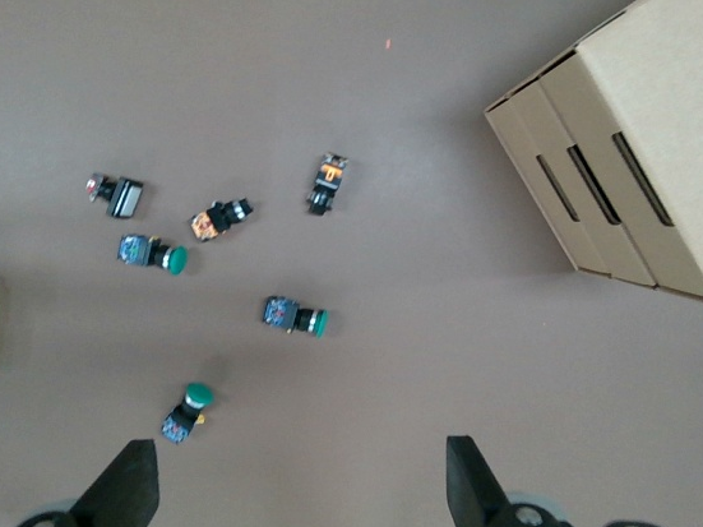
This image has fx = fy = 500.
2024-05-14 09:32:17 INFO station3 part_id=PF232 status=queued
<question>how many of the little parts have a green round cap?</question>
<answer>three</answer>
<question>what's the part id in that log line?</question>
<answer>the part id is PF232.</answer>
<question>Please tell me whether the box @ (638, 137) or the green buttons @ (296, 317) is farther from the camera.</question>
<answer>the green buttons</answer>
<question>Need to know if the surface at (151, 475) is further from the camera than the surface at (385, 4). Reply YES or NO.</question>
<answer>NO</answer>
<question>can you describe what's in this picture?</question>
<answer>a gripper's view looking down on a plain greyish surface with six small electrical-looking parts scattered on it and a beige slotted box in the top right corner.</answer>
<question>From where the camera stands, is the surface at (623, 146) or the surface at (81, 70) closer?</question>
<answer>the surface at (623, 146)</answer>
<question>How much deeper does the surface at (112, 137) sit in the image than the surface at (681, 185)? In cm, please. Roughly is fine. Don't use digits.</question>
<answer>twenty-three centimetres</answer>
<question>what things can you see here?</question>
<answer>small switch-like parts, a beige box with slots, two dark gripper fingers</answer>
